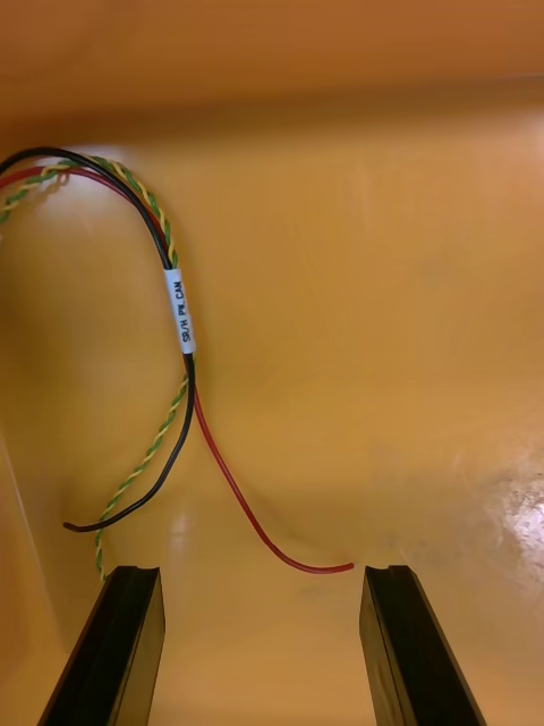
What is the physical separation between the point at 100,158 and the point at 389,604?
0.128m

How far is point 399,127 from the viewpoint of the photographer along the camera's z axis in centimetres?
11.1

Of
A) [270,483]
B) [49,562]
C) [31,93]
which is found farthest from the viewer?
[49,562]

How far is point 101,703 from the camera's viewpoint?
6.9cm

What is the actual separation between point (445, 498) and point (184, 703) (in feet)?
0.469

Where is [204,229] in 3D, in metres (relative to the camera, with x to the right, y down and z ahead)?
(-0.016, -0.037, 0.124)

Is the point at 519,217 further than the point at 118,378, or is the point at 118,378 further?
the point at 118,378

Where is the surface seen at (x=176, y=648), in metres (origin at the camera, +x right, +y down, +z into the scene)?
(-0.034, 0.114, 0.177)

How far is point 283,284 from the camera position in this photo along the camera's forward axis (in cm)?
12.7

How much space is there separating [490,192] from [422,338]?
4.1 cm

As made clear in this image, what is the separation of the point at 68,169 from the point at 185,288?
1.77 inches

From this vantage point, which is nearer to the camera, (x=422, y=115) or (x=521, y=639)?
(x=422, y=115)

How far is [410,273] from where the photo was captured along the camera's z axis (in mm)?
122

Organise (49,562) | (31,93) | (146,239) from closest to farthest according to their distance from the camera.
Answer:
(31,93) < (146,239) < (49,562)

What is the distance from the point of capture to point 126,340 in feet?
0.450

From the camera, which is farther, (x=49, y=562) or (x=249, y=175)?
(x=49, y=562)

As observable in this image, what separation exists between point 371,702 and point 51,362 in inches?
6.94

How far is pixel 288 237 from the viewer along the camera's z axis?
12.2cm

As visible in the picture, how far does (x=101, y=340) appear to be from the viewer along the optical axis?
0.138 m

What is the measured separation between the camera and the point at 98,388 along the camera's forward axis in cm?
14.3

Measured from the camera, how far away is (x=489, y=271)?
120mm

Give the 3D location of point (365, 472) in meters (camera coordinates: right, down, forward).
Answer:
(0.033, 0.035, 0.143)

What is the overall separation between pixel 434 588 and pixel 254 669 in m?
0.080
